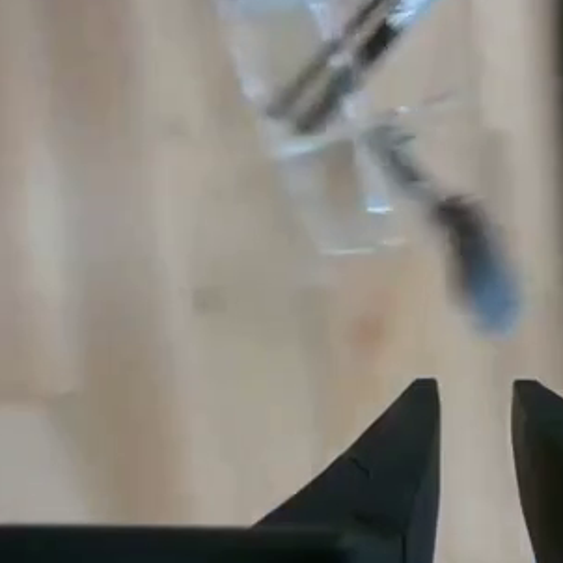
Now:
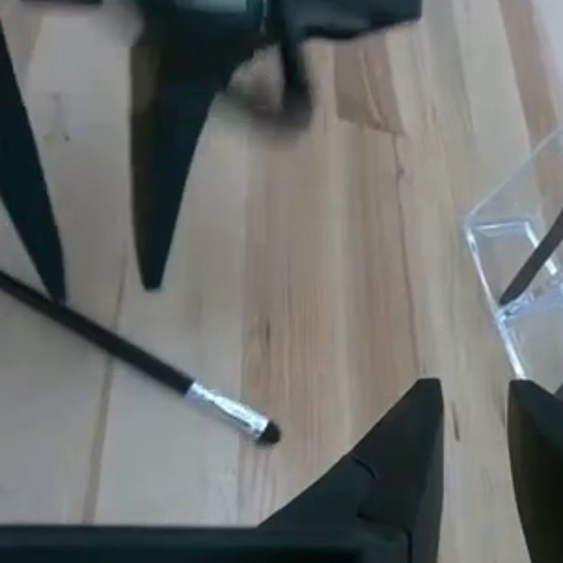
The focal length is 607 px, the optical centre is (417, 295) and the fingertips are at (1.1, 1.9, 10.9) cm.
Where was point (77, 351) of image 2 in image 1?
out of view
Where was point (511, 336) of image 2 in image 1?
[236, 28]
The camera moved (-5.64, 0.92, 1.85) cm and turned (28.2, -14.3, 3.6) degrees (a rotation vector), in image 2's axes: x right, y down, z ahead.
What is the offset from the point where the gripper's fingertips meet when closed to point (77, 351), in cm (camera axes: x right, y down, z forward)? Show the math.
Same point in image 1: out of view, so can't triangulate
Depth by eye ≈ 19.6 cm
Right of the camera = (x - centre x) × depth / focal length = (77 - 417) × 19.6 / 607 = -11.0 cm
Down from the camera = (y - centre y) × depth / focal length = (351 - 295) × 19.6 / 607 = 1.8 cm
From the fingertips = (right, down, depth) - fingertips = (-11.0, 1.8, 19.6) - (1.1, 1.9, 10.9) = (-12.1, -0.1, 8.7) cm
Would closing now pinch that exact spot? no
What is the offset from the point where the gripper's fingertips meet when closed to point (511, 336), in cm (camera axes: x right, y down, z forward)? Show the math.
Same point in image 1: (236, 28)
Lens distortion: small
Without the rotation = (236, 28) rotated by (-28.2, 14.3, -3.6) degrees = (397, 353)
Disparity in x = 397 - 511 = -114 px
Pixels from centre = 397 - 417 = -20 px
Depth = (focal length × move right - pixels from centre × move ahead) / disparity = (607 × (-5.64) - (-20) × 1.85) / (-114) = (-3423.48 - (-37)) / (-114) = -3386.48 / (-114) = 29.7 cm
Right of the camera = (x - centre x) × depth / focal length = (511 - 417) × 29.7 / 607 = 4.6 cm
Down from the camera = (y - centre y) × depth / focal length = (336 - 295) × 29.7 / 607 = 2.0 cm
From the fingertips = (right, down, depth) - fingertips = (4.6, 2.0, 29.7) - (1.1, 1.9, 10.9) = (3.5, 0.1, 18.8) cm
Would closing now pinch that exact spot? no
